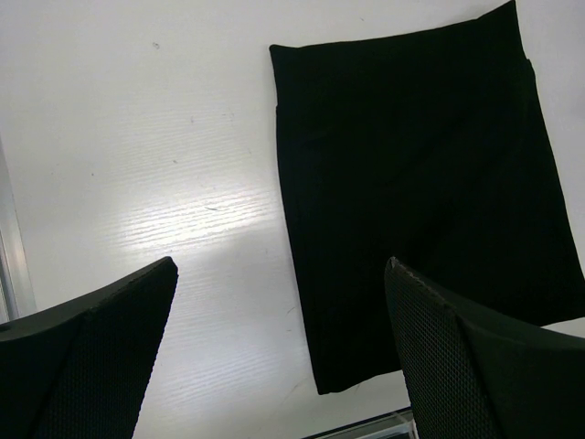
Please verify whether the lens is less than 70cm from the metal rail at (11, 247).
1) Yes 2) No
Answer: 1
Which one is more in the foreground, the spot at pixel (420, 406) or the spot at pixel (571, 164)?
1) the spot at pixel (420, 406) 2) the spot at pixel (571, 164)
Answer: 1
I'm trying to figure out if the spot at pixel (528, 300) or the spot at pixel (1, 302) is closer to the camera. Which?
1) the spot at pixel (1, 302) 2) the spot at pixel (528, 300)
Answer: 1
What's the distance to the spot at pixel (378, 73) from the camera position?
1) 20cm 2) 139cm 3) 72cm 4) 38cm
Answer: 4
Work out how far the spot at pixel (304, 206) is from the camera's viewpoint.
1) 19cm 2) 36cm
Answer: 2
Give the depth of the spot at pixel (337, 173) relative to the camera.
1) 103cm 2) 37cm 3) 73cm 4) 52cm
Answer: 2
